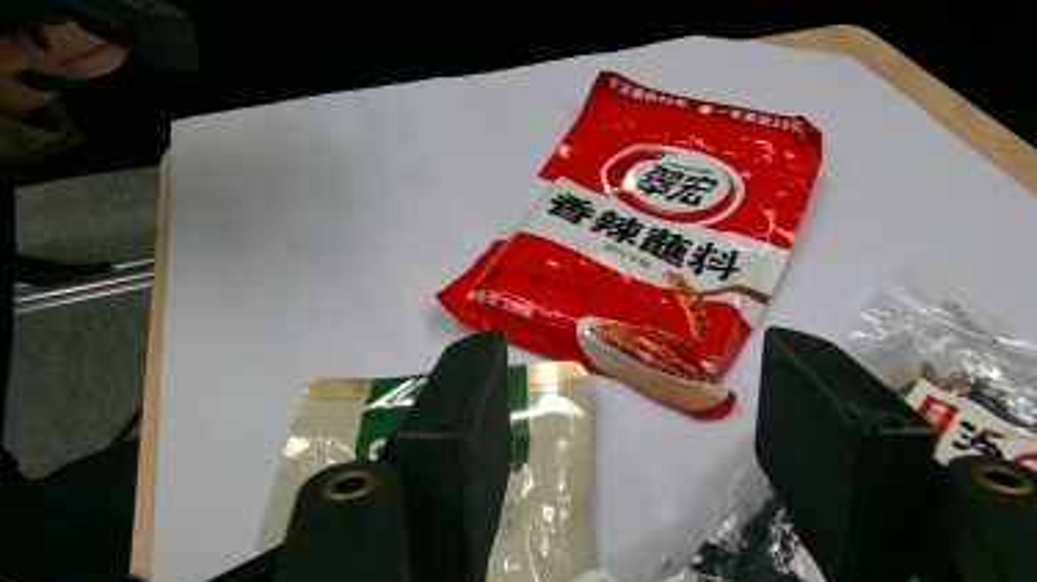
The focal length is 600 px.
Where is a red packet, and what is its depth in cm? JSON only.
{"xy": [621, 279], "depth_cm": 30.6}
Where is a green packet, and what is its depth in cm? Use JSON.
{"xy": [351, 406], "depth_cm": 26.8}
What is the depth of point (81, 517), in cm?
32.1
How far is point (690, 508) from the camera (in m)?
0.244
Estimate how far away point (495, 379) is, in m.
0.086
